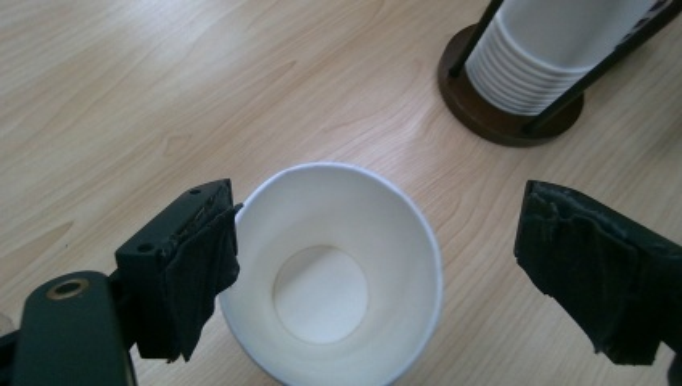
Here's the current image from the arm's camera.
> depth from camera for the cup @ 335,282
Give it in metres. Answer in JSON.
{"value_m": 0.200}
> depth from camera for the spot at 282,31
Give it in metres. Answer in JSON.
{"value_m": 0.267}
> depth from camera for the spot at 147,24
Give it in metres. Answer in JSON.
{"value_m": 0.258}
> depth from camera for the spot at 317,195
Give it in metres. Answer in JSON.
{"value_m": 0.140}
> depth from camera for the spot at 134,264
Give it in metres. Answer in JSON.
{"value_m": 0.063}
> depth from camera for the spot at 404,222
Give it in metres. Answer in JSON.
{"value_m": 0.131}
